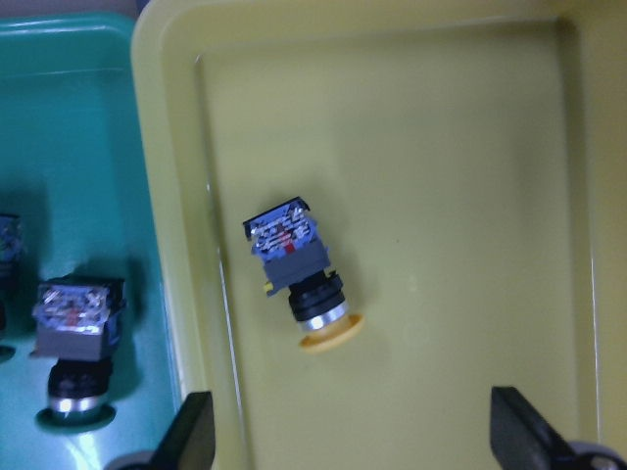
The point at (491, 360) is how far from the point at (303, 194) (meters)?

About 0.147 m.

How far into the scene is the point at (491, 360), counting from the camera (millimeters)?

About 268 mm.

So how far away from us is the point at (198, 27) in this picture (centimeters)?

About 22.2 cm.

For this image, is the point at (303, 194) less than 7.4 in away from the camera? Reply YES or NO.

NO.

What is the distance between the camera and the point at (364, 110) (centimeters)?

About 24.9 cm.

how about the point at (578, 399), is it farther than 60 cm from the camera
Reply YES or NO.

NO.

